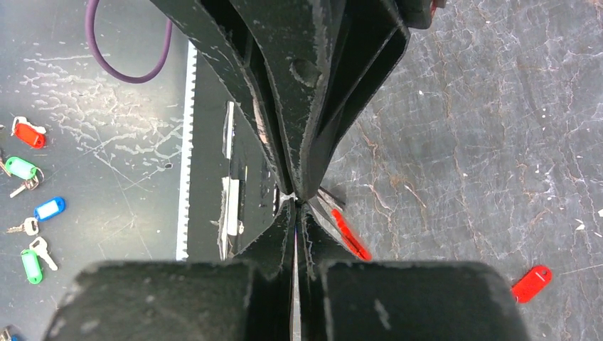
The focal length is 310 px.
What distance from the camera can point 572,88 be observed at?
12.93 inches

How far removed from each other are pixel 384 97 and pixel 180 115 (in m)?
0.256

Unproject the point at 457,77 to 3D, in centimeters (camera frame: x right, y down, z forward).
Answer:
(17.9, -10.7, 34.7)

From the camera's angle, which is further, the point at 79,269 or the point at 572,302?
the point at 79,269

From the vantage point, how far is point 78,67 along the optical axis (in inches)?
16.59

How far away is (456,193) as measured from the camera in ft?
1.132

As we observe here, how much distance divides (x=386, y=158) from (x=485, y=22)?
18.8 centimetres

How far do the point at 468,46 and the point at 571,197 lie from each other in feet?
0.649

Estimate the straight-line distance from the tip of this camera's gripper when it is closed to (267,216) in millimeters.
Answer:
236

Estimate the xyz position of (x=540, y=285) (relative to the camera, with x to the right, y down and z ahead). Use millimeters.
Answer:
(258, 122, 328)

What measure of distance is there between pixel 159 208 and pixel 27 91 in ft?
0.861

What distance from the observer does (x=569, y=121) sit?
32.8 centimetres

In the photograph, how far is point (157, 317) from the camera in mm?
30

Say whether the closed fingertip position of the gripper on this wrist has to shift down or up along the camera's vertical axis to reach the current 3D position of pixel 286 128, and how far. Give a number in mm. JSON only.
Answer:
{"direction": "up", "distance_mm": 31}

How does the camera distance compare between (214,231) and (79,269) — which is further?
(79,269)

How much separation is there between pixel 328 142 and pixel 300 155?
23mm

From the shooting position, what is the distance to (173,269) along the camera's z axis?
33mm

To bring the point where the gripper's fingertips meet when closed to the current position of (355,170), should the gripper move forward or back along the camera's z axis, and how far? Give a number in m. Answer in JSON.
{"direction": "forward", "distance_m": 0.214}

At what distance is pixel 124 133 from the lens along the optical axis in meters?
0.409

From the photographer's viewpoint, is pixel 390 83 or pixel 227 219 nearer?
pixel 390 83

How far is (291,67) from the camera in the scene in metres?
0.075

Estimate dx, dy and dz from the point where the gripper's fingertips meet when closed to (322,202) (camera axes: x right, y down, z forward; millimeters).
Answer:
(28, 20, 218)

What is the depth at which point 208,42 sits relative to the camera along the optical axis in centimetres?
8.2

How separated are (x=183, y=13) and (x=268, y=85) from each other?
0.030 m

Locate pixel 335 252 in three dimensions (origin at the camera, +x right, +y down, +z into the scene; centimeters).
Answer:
(1.0, 2.2, 8.4)
